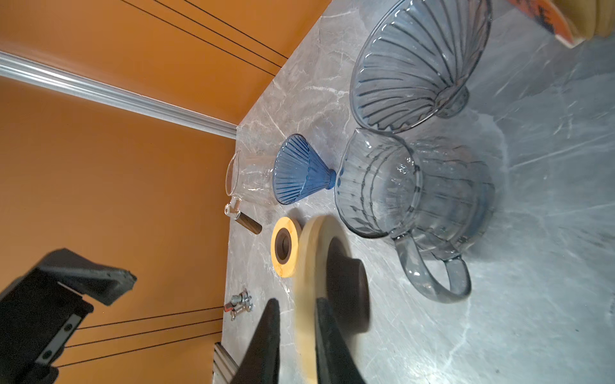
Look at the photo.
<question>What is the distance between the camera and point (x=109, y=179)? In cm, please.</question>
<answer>64</answer>
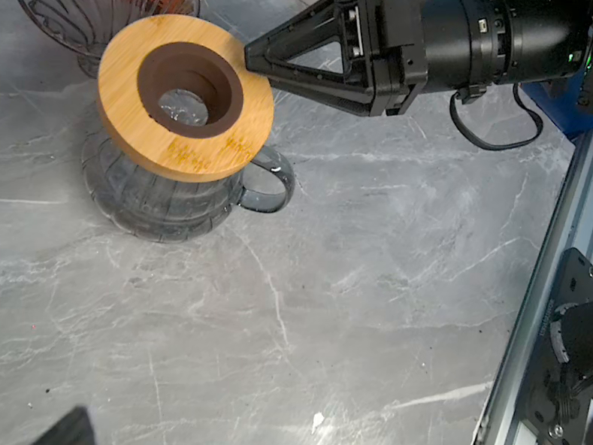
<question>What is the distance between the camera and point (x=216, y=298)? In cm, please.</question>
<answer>38</answer>
